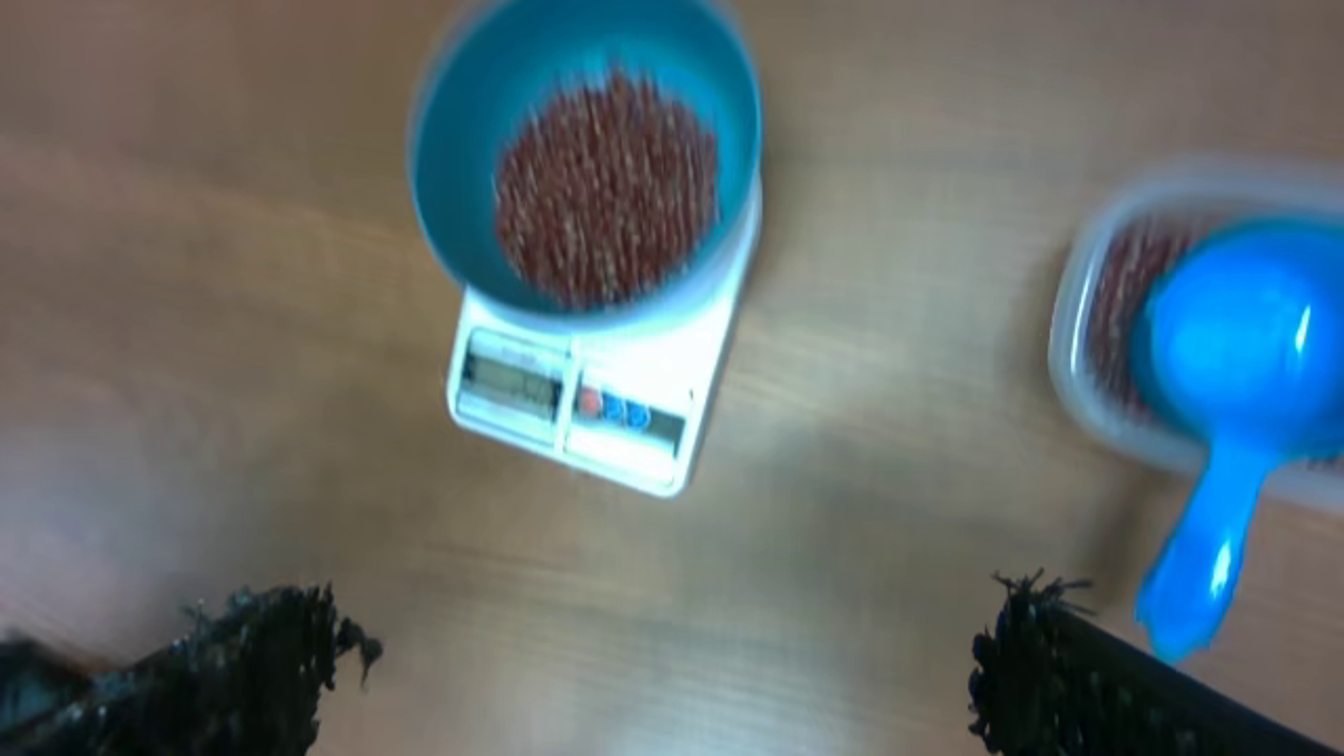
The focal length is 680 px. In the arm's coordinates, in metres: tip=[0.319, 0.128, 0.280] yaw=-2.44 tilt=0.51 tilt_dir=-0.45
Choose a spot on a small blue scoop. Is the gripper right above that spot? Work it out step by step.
Small blue scoop: pixel (1240, 332)
Where the gripper would land: (785, 457)
Gap right in the picture: about 0.199 m
Gap up in the picture: about 0.062 m
Picture right, in the arm's axes = (cos(yaw), sin(yaw)) = (cos(-2.44), sin(-2.44)) = (-0.764, -0.645)
Picture up, in the arm's axes = (-sin(yaw), cos(yaw)) = (0.645, -0.764)
Move = gap right * picture right + gap up * picture up = 0.199 * (-0.764, -0.645) + 0.062 * (0.645, -0.764) = (-0.112, -0.176) m
New position = tip + move = (0.319, 0.128) + (-0.112, -0.176) = (0.207, -0.048) m
Length of the move = sqrt((-0.112)^2 + (-0.176)^2) = 0.209 m
Lined up (within 0.02 m)? 0.209 >= 0.02, so no
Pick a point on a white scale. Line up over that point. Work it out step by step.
White scale: pixel (595, 397)
Where the gripper would land: (785, 457)
Gap right in the picture: about -0.105 m
Gap up in the picture: about 0.032 m
Picture right, in the arm's axes = (cos(yaw), sin(yaw)) = (cos(-2.44), sin(-2.44)) = (-0.764, -0.645)
Picture up, in the arm's axes = (-sin(yaw), cos(yaw)) = (0.645, -0.764)
Move = gap right * picture right + gap up * picture up = -0.105 * (-0.764, -0.645) + 0.032 * (0.645, -0.764) = (0.101, 0.043) m
New position = tip + move = (0.319, 0.128) + (0.101, 0.043) = (0.420, 0.171) m
Length of the move = sqrt(0.101^2 + 0.043^2) = 0.110 m
Lined up before the move (within 0.02 m)? 0.110 >= 0.02, so no
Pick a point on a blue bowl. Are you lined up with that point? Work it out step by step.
Blue bowl: pixel (538, 49)
Where the gripper would land: (785, 457)
Gap right in the picture: about -0.120 m
Gap up in the picture: about 0.210 m
Picture right, in the arm's axes = (cos(yaw), sin(yaw)) = (cos(-2.44), sin(-2.44)) = (-0.764, -0.645)
Picture up, in the arm's axes = (-sin(yaw), cos(yaw)) = (0.645, -0.764)
Move = gap right * picture right + gap up * picture up = -0.120 * (-0.764, -0.645) + 0.210 * (0.645, -0.764) = (0.227, -0.083) m
New position = tip + move = (0.319, 0.128) + (0.227, -0.083) = (0.546, 0.045) m
Length of the move = sqrt(0.227^2 + (-0.083)^2) = 0.242 m
Lined up (within 0.02 m)? 0.242 >= 0.02, so no
